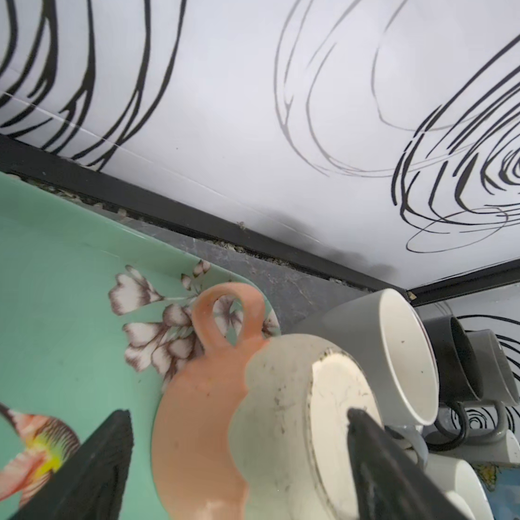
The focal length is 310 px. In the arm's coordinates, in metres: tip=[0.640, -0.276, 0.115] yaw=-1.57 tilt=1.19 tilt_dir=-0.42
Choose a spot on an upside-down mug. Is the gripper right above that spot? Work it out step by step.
Upside-down mug: pixel (231, 424)
Spot straight below the gripper: (99, 430)
Error right in the image ≈ 0.027 m
Error up in the image ≈ 0.001 m
Image right, in the arm's axes = (cos(yaw), sin(yaw)) = (cos(-1.57), sin(-1.57)) = (0.001, -1.000)
Image up, in the arm's axes = (-sin(yaw), cos(yaw)) = (1.000, 0.001)
Move = error right × image right + error up × image up = 0.027 × (0.001, -1.000) + 0.001 × (1.000, 0.001) = (0.001, -0.027) m
New position = tip + move = (0.640, -0.276) + (0.001, -0.027) = (0.641, -0.303) m
Distance to move = √(0.001² + (-0.027)²) = 0.027 m
Lined up (within 0.02 m)? 0.027 ≥ 0.02, so no
